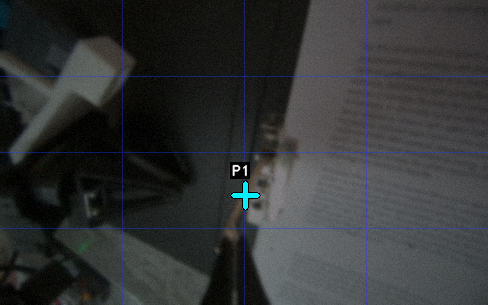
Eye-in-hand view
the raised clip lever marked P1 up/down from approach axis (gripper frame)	0.8 centimetres up.
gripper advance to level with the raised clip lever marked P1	3.0 centimetres.
